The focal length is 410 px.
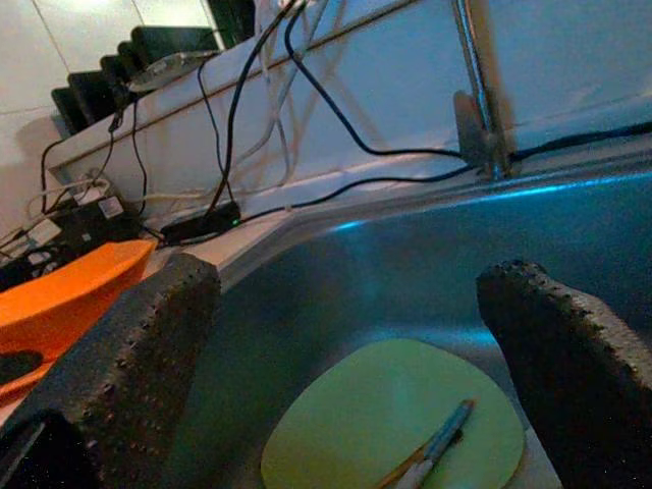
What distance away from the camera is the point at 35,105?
2.752 feet

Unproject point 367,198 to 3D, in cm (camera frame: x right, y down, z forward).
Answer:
(5.2, -4.8, 49.8)

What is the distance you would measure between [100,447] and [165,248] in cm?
63.0

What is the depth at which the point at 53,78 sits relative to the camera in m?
0.872

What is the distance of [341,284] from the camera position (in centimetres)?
46.6

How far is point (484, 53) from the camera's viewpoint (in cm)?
41.1

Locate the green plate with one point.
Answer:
(397, 418)

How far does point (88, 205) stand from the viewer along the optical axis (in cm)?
71.8

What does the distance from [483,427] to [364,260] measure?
0.205 metres

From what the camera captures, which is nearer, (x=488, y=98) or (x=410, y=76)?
(x=488, y=98)

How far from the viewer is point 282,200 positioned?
0.604 metres

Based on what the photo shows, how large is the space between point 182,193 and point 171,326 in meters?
0.703

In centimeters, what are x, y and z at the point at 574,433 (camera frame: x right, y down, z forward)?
(4.4, 3.5, 7.0)

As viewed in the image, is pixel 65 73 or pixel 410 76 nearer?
pixel 410 76

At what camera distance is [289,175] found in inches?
23.46

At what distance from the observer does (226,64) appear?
533 mm

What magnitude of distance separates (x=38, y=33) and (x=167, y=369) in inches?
42.93
